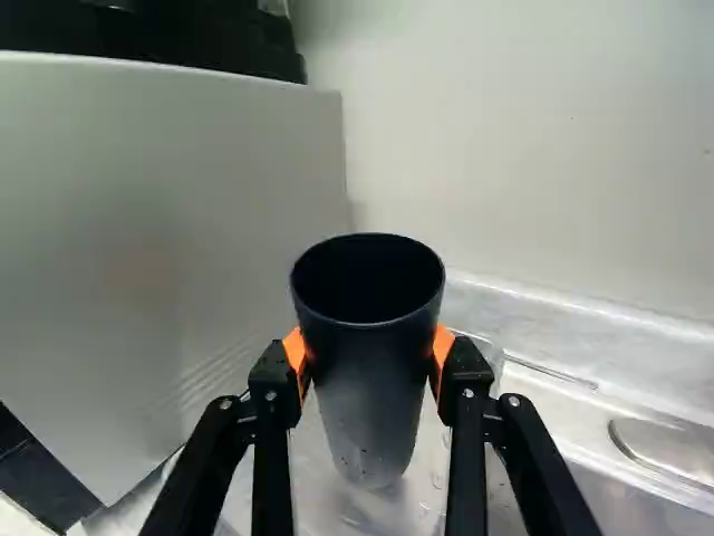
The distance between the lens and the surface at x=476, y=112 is 0.310 m.
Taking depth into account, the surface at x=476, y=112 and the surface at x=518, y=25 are 0.082 m apart.
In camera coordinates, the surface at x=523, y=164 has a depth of 0.307 m.
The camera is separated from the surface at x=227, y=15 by 0.217 m.
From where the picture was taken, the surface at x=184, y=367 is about 0.229 m away.
